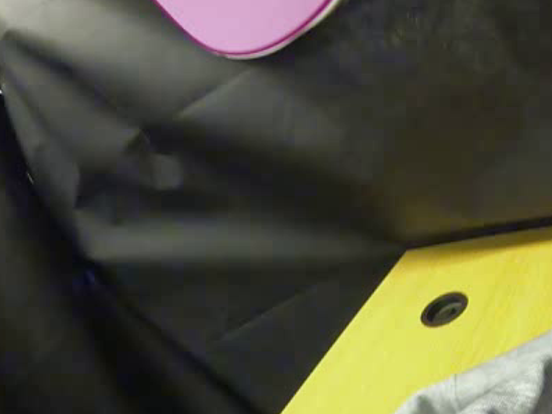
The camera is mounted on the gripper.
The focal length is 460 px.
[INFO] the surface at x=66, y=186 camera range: 68.4 centimeters
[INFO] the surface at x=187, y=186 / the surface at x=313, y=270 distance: 22.2 centimeters
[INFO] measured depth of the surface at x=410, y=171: 46.6 centimeters
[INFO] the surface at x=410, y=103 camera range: 41.6 centimeters
